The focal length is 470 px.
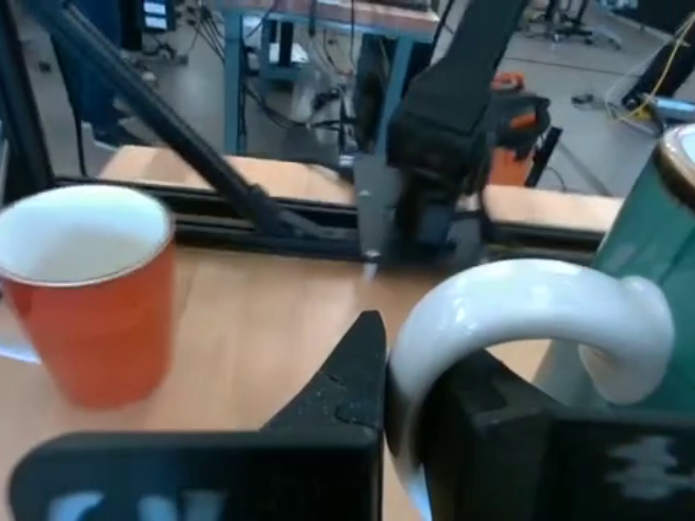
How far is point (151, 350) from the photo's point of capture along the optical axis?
291mm

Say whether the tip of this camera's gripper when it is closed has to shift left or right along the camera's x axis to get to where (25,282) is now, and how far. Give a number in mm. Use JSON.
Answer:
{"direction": "left", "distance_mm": 164}

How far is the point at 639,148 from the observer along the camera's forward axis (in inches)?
121.99

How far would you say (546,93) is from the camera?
12.332 feet

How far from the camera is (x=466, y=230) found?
1.567 feet

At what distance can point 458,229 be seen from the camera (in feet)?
1.560

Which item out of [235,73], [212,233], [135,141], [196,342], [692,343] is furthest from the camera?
[135,141]

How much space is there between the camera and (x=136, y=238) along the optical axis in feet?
0.842

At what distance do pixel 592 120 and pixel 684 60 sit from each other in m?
0.764

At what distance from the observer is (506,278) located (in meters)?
0.079

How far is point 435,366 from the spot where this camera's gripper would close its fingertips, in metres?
0.033

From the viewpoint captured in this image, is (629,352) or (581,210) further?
(581,210)

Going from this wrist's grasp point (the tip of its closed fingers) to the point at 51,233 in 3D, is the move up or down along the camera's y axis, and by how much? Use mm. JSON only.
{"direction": "up", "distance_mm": 33}

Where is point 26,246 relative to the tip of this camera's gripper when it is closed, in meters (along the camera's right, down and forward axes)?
(-0.174, -0.026, 0.129)

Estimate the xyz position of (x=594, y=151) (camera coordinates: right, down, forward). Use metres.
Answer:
(1.532, -0.680, 2.934)

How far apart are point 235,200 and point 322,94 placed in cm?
226.9

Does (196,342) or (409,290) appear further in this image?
(409,290)

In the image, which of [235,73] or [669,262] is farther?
[235,73]

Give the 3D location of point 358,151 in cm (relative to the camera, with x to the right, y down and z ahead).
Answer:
(4.5, -46.6, 200.9)

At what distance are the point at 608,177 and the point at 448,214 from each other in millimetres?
2656

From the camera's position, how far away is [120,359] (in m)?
0.274

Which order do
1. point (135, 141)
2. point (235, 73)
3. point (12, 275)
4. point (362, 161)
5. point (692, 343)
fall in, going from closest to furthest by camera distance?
point (692, 343)
point (12, 275)
point (362, 161)
point (235, 73)
point (135, 141)

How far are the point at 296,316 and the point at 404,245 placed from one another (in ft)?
0.423

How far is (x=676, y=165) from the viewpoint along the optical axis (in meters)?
0.080

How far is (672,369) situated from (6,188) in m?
0.458

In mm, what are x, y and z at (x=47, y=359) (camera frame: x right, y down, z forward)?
(-177, 58, 271)

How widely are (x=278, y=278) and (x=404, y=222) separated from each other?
0.132 m
